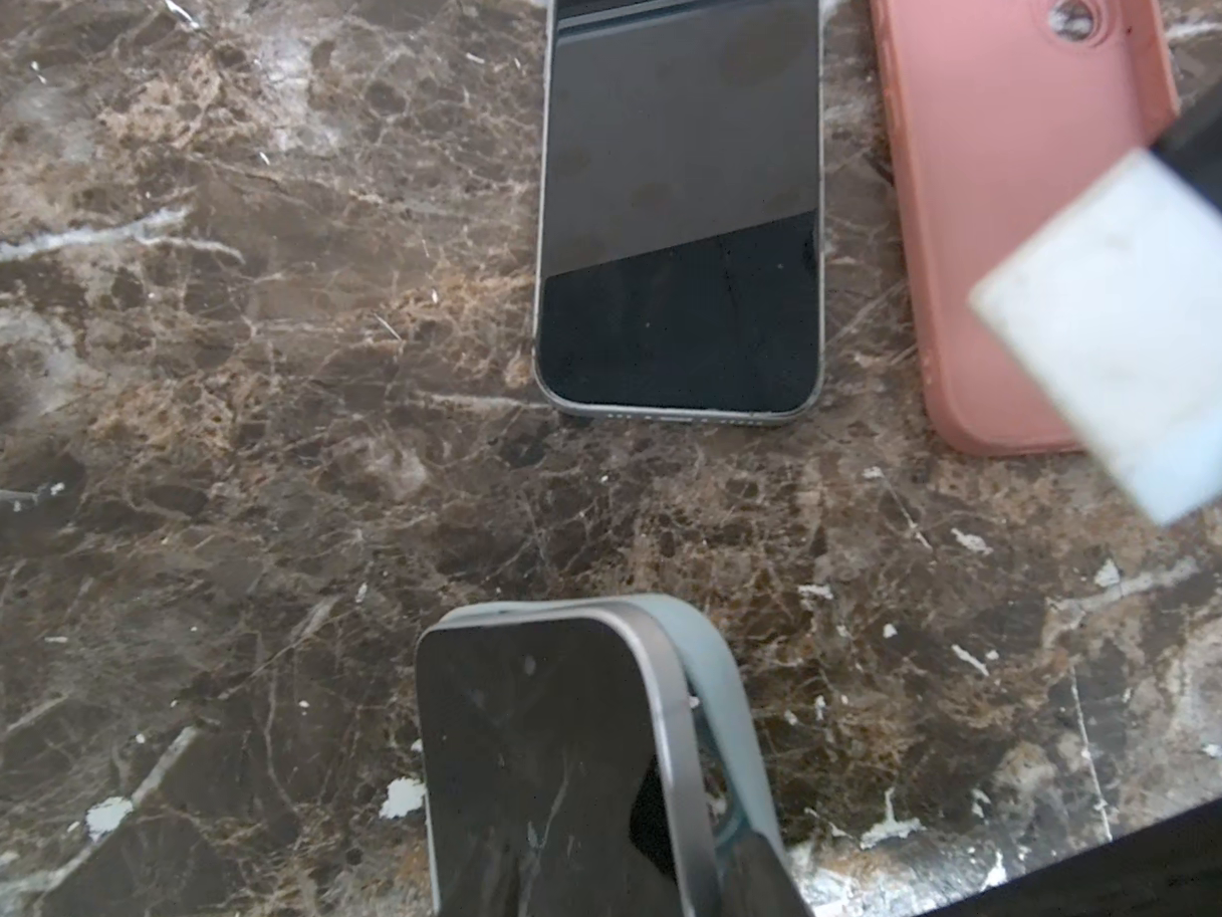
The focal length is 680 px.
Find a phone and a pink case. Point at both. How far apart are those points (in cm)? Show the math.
Phone: at (679, 242), depth ≈ 16.8 cm
Pink case: at (1020, 108), depth ≈ 18.5 cm
Difference in the image plane ≈ 10.4 cm
Depth difference = 18.5 - 16.8 = 1.7 cm
Straight-line distance = √(difference in the image plane² + depth difference²) = √(10.4² + 1.7²) = 10.5 cm
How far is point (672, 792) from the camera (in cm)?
9.4
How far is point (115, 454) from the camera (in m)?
0.16
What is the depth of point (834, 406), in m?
0.17
